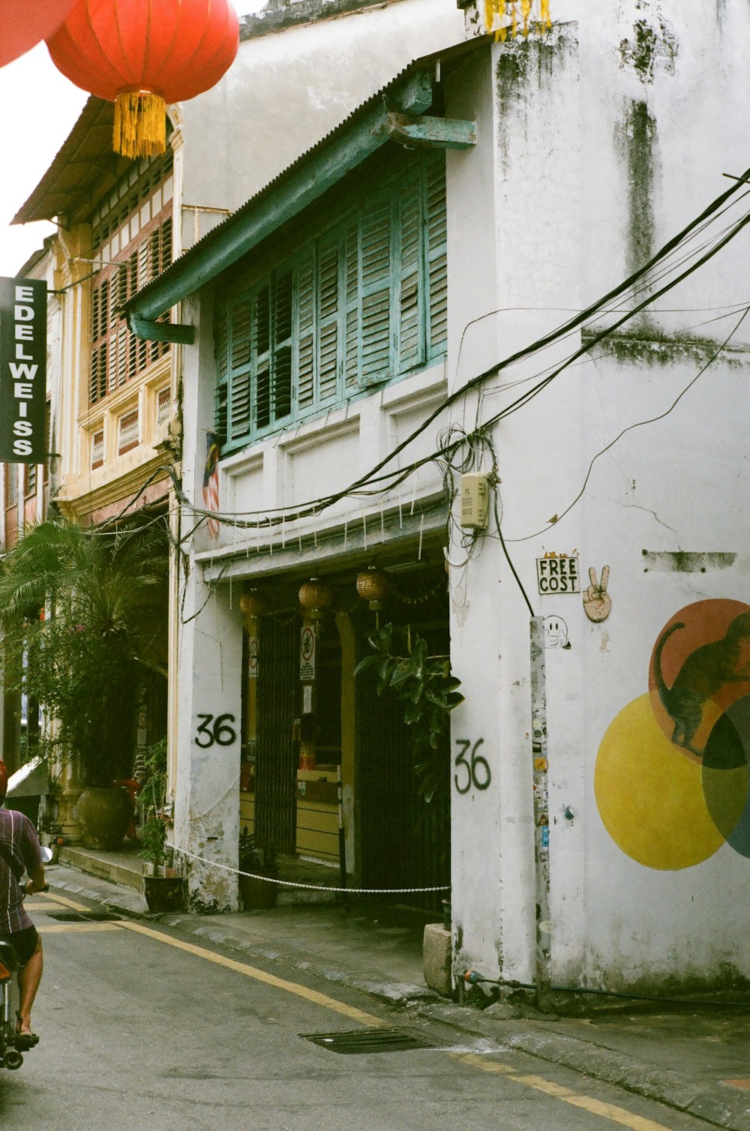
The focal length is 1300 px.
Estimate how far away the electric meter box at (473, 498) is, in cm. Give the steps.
Edges: (474, 473), (474, 530)
Physical span ≈ 38.4 cm
Span in pixels = 530 − 473 = 57 px
Distance from the camera = focal length × physical span / span in pixels = 1300 × 38.4 / 57 = 875.8 cm
